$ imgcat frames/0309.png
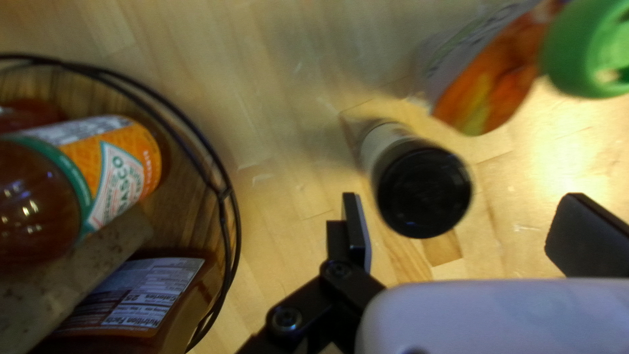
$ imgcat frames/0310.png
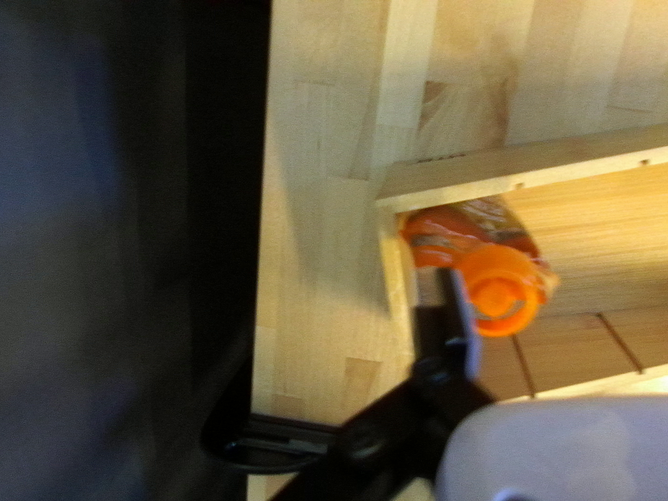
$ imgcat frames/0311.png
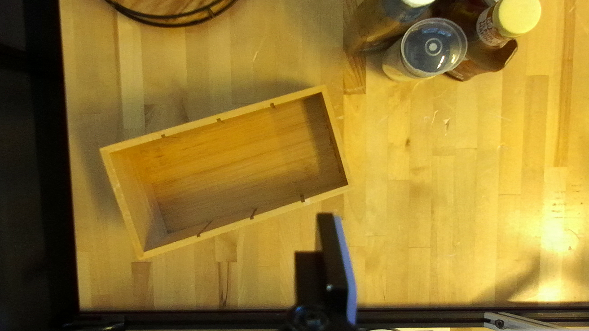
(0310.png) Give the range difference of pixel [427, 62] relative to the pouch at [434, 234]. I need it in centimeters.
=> 8.9 centimeters
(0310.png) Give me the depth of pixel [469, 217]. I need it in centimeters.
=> 23.9 centimeters
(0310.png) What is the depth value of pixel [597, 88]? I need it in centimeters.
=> 29.0 centimeters
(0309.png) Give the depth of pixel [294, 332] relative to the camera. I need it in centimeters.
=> 9.1 centimeters
